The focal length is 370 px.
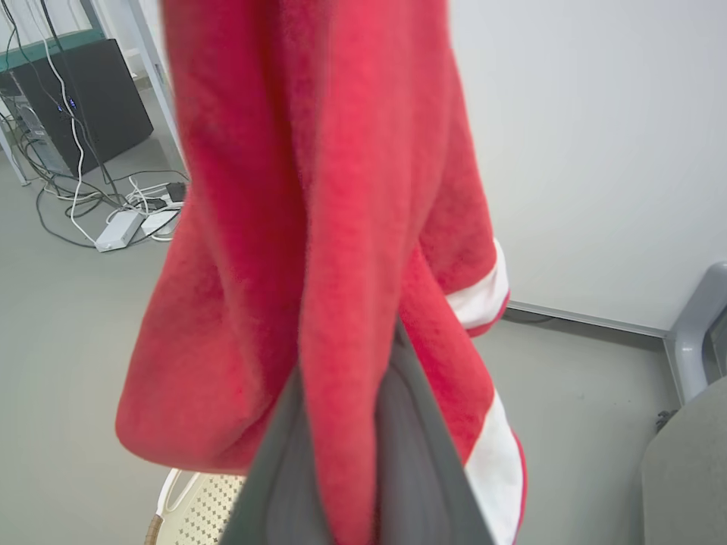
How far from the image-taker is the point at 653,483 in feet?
1.335

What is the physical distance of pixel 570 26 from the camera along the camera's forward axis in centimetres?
42.4

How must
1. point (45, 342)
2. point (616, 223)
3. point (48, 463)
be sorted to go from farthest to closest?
point (45, 342) → point (48, 463) → point (616, 223)

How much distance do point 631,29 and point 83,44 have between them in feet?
6.421

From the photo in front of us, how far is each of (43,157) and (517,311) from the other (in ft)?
6.434

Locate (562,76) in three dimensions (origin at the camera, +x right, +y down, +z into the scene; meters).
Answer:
(0.251, -0.248, 0.459)

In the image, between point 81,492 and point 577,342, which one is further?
point 577,342

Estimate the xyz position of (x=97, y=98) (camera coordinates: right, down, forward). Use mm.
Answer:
(-1188, -778, 1589)

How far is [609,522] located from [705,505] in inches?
9.93

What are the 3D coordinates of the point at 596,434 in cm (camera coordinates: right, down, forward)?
(38.1, 26.6, 59.8)

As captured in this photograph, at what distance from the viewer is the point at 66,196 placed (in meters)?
1.441

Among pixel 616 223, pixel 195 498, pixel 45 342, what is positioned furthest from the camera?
pixel 45 342

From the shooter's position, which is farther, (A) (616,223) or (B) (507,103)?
(A) (616,223)

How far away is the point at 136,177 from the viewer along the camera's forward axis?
150.5cm

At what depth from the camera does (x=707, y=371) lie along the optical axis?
58.7cm

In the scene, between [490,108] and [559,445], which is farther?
[559,445]

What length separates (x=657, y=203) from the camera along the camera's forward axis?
512 mm

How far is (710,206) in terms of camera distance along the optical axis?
0.487m

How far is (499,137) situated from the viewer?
537mm

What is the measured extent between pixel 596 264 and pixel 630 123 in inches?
9.23

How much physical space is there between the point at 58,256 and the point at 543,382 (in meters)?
1.393

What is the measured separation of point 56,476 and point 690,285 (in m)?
1.108

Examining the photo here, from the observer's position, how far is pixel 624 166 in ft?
1.636
